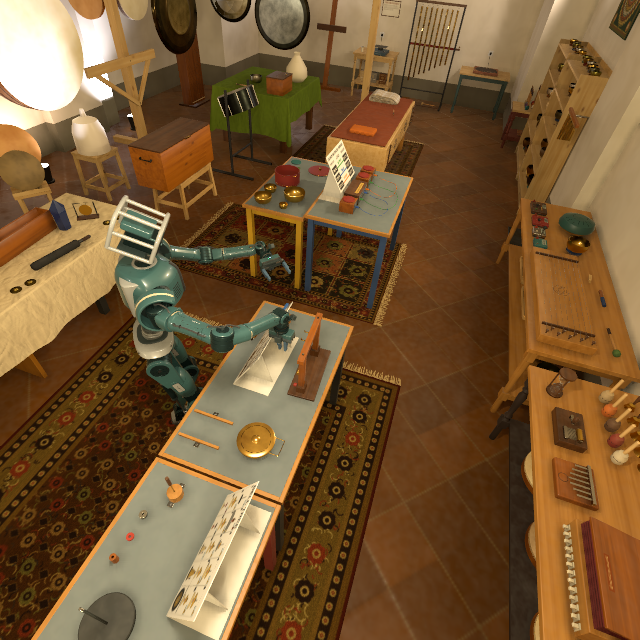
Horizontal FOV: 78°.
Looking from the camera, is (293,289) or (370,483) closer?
(370,483)

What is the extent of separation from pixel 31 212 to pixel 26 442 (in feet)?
5.362

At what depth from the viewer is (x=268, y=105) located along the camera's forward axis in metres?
5.437

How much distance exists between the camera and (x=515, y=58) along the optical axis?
7.347 meters

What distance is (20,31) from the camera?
3666mm

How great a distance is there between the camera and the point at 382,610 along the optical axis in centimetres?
199.1

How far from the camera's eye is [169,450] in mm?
1722

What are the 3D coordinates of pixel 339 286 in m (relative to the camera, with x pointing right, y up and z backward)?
(0.186, 0.319, -3.768)

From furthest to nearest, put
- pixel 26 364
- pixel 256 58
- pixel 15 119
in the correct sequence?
pixel 256 58 > pixel 15 119 > pixel 26 364

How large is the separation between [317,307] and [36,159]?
9.544 ft

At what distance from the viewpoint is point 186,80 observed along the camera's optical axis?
22.204 feet

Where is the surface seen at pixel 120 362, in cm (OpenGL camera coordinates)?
(-149.8, -31.9, -297.0)

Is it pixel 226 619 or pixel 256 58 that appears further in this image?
pixel 256 58

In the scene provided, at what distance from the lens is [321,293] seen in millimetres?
3679

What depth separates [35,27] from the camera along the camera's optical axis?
3779mm

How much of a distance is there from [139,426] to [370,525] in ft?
5.227

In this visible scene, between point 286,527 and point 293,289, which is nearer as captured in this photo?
point 286,527

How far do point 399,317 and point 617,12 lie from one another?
176.15 inches

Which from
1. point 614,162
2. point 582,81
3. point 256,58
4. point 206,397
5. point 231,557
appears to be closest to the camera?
point 231,557

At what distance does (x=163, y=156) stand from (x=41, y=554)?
328.5 centimetres

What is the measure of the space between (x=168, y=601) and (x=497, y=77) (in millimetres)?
8739

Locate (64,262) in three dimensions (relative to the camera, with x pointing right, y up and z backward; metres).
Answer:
(-1.765, 0.397, -2.733)

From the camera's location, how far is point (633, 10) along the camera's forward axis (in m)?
4.005
